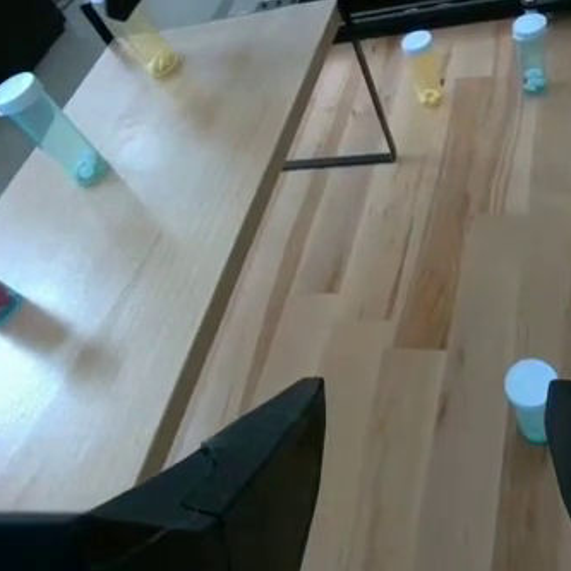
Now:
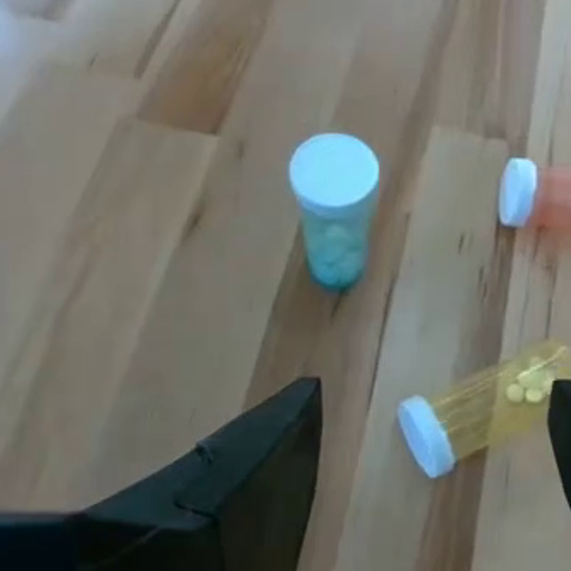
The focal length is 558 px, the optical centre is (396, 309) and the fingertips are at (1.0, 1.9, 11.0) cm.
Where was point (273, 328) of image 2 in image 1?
[505, 480]
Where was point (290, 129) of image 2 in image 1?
[491, 339]
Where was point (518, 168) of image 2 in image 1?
out of view
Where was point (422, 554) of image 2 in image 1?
out of view
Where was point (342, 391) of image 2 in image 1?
[557, 533]
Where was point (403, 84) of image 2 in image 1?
[560, 289]
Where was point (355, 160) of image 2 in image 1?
[540, 374]
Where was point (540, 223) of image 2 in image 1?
out of view
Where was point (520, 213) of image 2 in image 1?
out of view
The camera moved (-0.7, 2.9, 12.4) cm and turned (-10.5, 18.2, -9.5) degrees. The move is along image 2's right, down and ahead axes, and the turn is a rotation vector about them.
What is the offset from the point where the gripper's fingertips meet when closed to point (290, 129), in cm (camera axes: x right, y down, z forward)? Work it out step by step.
Same point in image 1: (491, 339)
Lens distortion: small
Without the rotation = (491, 339) rotated by (10.5, -18.2, 9.5) degrees = (315, 236)
Parallax in y = 236 - 129 = 107 px
Pixels from centre = 236 - 309 = -73 px
Depth = (focal length × move down - pixels from centre × move ahead) / parallax = (558 × 2.9 - (-73) × 12.4) / 107 = (1618.2 - (-905.2)) / 107 = 2523.4 / 107 = 23.6 cm
Right of the camera = (x - centre x) × depth / focal length = (290 - 396) × 23.6 / 558 = -4.5 cm
Down from the camera = (y - centre y) × depth / focal length = (129 - 309) × 23.6 / 558 = -7.6 cm
From the fingertips = (right, down, depth) - fingertips = (-4.5, -7.6, 23.6) - (1.0, 1.9, 11.0) = (-5.5, -9.5, 12.6) cm
Between the fingers? no
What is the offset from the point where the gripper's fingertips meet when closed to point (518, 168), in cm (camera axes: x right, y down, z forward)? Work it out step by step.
Same point in image 1: out of view, so can't triangulate
Estimated depth ≈ 21.3 cm
Right of the camera = (x - centre x) × depth / focal length = (518 - 396) × 21.3 / 558 = 4.7 cm
Down from the camera = (y - centre y) × depth / focal length = (168 - 309) × 21.3 / 558 = -5.4 cm
From the fingertips = (right, down, depth) - fingertips = (4.7, -5.4, 21.3) - (1.0, 1.9, 11.0) = (3.7, -7.3, 10.3) cm
Between the fingers? no
